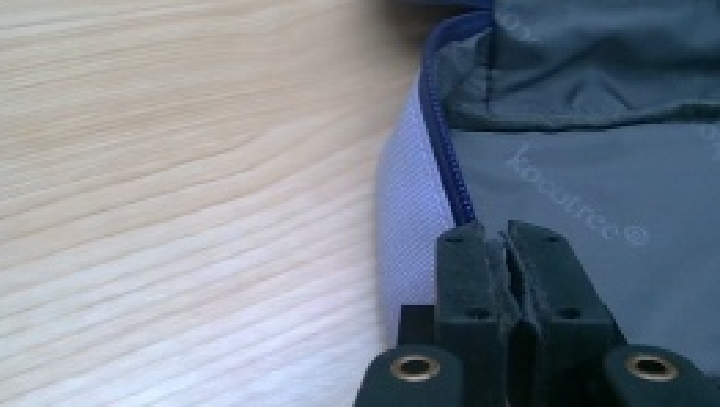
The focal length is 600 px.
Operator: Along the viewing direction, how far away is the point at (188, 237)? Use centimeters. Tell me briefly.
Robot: Roughly 16.7 centimetres.
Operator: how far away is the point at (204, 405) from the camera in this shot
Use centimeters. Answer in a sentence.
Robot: I'd estimate 13.8 centimetres.
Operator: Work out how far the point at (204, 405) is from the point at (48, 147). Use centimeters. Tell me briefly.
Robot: ~9.8 centimetres
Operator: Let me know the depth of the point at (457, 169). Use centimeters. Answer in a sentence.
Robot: I'd estimate 16.1 centimetres.
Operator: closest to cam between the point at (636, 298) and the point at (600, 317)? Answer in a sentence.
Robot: The point at (600, 317) is the nearer one.
